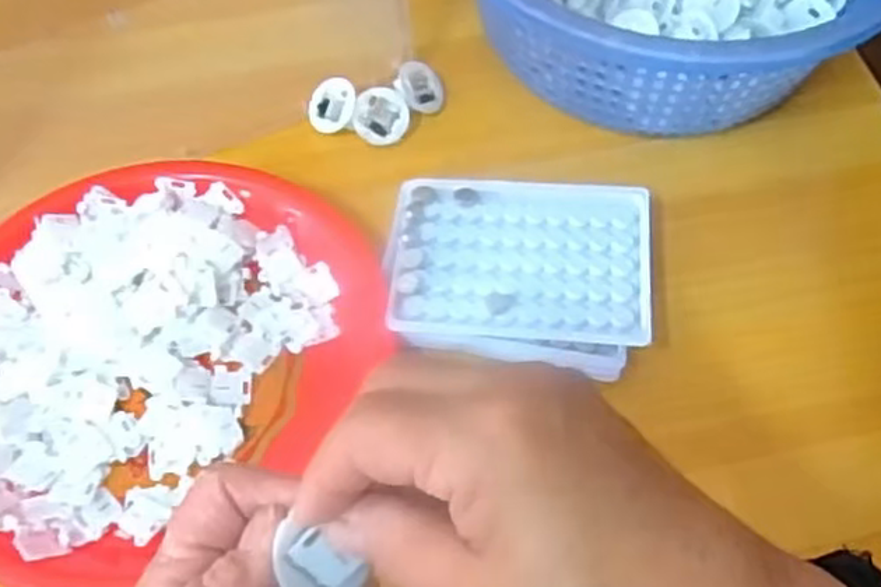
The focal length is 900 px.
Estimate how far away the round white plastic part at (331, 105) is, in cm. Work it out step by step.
Edges: (332, 77), (332, 134)
Actual size ≈ 3.4 cm
Size in pixels = 134 - 77 = 57 px
Depth = focal length · actual size / size in pixels = 900 · 3.4 / 57 = 53.7 cm
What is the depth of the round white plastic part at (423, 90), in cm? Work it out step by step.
Edges: (420, 61), (420, 113)
Actual size ≈ 3.1 cm
Size in pixels = 113 - 61 = 52 px
Depth = focal length · actual size / size in pixels = 900 · 3.1 / 52 = 53.7 cm
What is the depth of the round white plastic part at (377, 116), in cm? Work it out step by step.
Edges: (381, 86), (381, 146)
Actual size ≈ 3.5 cm
Size in pixels = 146 - 86 = 60 px
Depth = focal length · actual size / size in pixels = 900 · 3.5 / 60 = 52.5 cm
